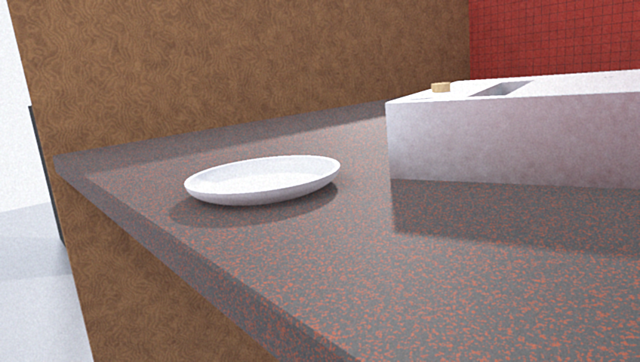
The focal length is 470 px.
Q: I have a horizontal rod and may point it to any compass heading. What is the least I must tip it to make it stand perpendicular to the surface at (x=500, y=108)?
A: roughly 0 degrees
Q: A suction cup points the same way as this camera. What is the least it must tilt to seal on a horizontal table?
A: roughly 76 degrees
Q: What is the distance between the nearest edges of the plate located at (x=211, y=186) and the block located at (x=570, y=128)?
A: roughly 43 millimetres
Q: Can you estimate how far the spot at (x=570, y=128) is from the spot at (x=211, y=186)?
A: roughly 294 millimetres
